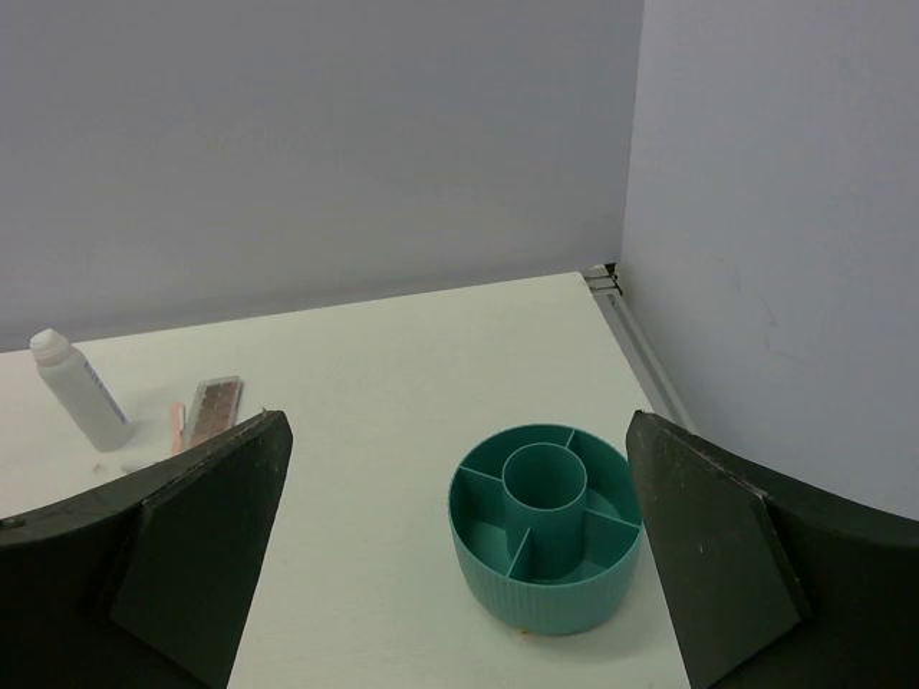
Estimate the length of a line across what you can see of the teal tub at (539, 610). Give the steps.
Physical size ≈ 16.2 cm
Opposite edges: (522, 427), (573, 633)
Apparent size = √((573 − 522)² + (633 − 427)²) = 212 px
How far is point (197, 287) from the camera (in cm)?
82.4
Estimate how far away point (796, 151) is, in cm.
43.1
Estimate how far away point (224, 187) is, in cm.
73.1
